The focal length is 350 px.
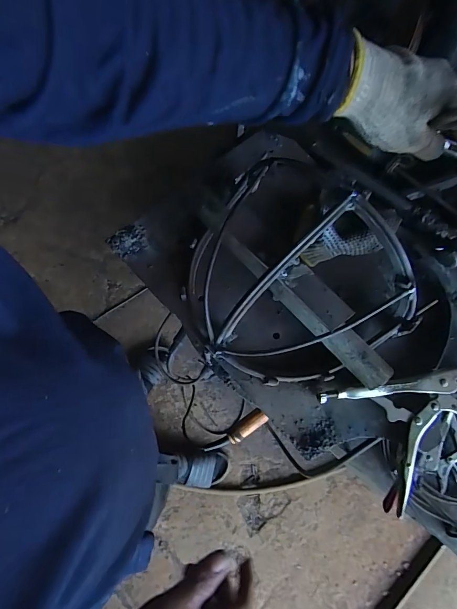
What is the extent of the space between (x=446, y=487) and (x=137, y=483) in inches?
24.27

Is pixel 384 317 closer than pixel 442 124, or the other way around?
pixel 442 124

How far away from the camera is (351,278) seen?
17.47 inches

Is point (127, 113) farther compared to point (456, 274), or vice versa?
point (456, 274)

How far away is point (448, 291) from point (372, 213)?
0.602ft

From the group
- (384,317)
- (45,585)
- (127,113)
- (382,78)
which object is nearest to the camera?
(45,585)

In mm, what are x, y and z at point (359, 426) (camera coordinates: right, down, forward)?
(142, 133, 383)

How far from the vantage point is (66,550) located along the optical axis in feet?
0.667

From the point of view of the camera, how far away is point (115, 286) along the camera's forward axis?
1.291 metres

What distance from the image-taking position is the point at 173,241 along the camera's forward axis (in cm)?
44.4

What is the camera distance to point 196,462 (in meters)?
1.105

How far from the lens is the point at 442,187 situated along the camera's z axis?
0.485 metres

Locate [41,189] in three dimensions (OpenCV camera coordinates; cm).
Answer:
(-66.5, -40.8, 125.7)

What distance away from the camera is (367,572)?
1091 millimetres

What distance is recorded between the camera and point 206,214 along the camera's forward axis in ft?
1.328

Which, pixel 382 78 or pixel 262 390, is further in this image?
pixel 262 390

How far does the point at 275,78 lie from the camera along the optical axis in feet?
0.882

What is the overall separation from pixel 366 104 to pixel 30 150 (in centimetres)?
140.7

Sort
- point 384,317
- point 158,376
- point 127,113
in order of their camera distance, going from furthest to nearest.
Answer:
point 158,376
point 384,317
point 127,113

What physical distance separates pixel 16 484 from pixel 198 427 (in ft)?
3.410

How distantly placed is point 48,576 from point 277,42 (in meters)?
0.367

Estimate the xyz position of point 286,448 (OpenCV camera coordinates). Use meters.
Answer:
(0.189, 0.464, 1.139)
